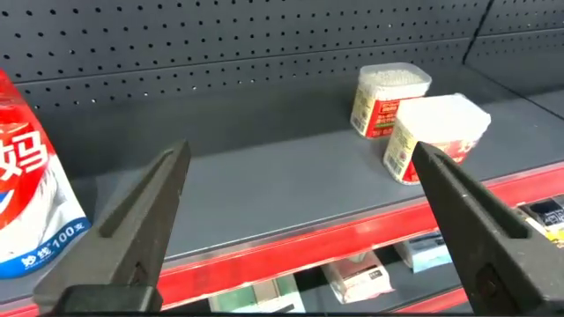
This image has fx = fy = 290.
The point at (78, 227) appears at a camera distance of 0.271 metres.
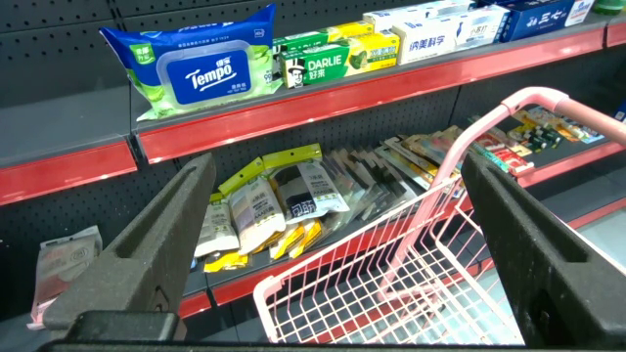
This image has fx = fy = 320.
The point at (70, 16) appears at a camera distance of 0.536 metres.
